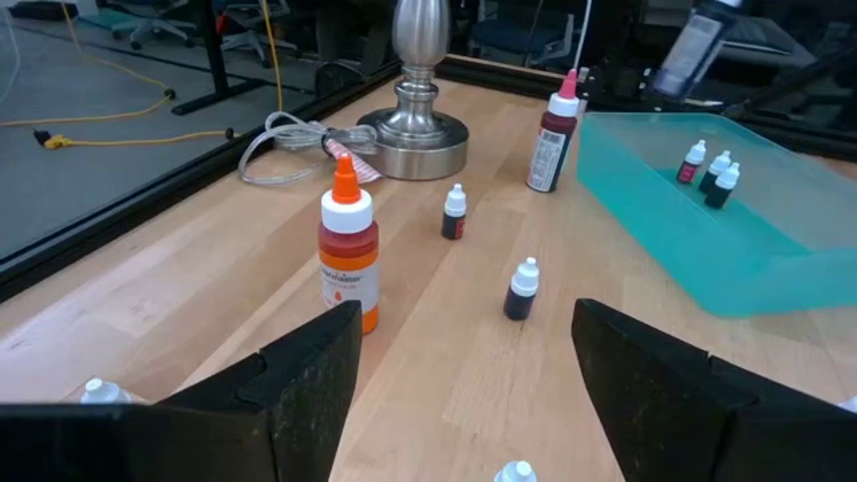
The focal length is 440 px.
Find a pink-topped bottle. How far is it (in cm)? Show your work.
Pixel: (560, 115)
Endpoints: (539, 191), (573, 70)
Apparent size = √((573 − 539)² + (191 − 70)²) = 126 px
Actual size ≈ 12.0 cm
Depth = focal length × actual size / apparent size = 440 × 12.0 / 126 = 41.9 cm
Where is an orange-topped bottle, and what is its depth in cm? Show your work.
Pixel: (346, 228)
Endpoints: (319, 244), (378, 244)
Apparent size = 378 − 319 = 59 px
Actual size ≈ 3.3 cm
Depth = focal length × actual size / apparent size = 440 × 3.3 / 59 = 24.6 cm
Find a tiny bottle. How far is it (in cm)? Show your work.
Pixel: (457, 198)
Endpoints: (451, 239), (457, 183)
Apparent size = √((457 − 451)² + (239 − 183)²) = 56 px
Actual size ≈ 4.9 cm
Depth = focal length × actual size / apparent size = 440 × 4.9 / 56 = 38.5 cm
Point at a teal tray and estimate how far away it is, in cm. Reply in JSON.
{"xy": [757, 255], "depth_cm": 29.0}
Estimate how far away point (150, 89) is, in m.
3.054
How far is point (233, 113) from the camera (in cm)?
285.1
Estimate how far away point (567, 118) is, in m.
0.407
